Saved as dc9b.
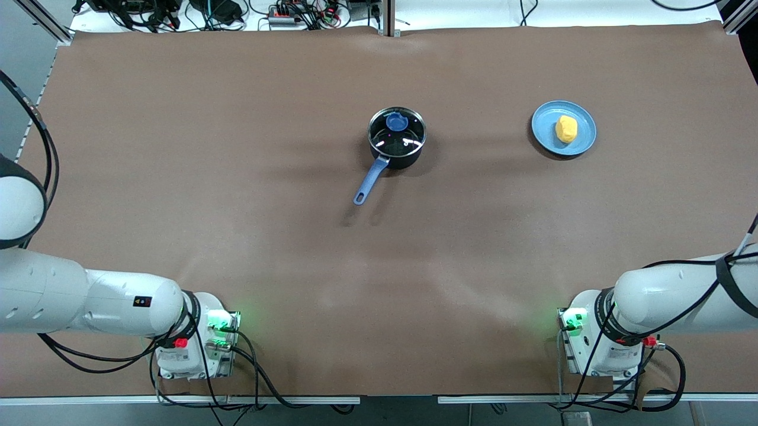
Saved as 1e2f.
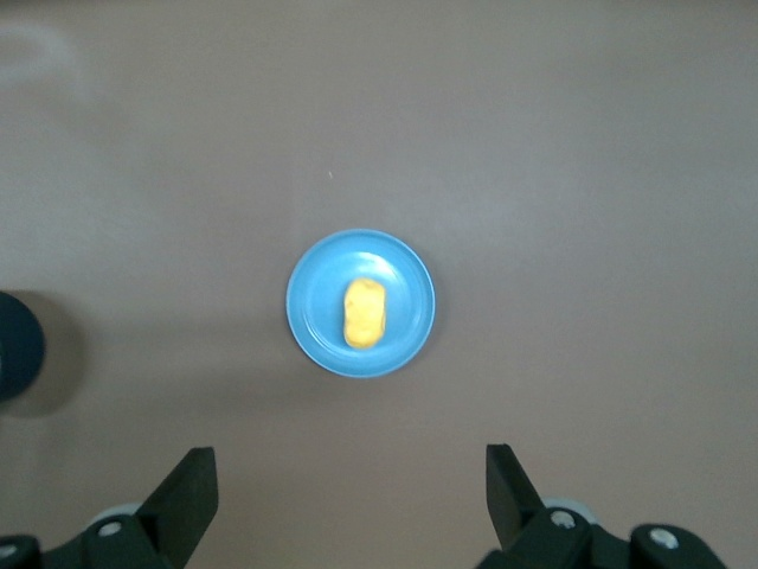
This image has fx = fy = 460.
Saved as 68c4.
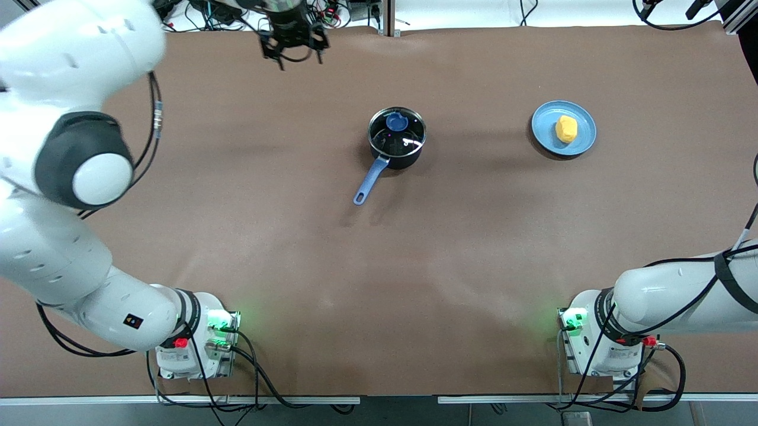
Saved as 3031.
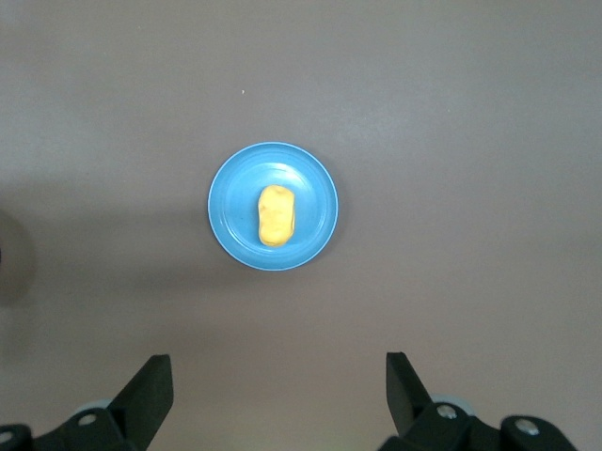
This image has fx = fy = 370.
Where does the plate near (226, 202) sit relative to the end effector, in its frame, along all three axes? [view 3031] 0.10 m left / 0.05 m up / 0.41 m forward
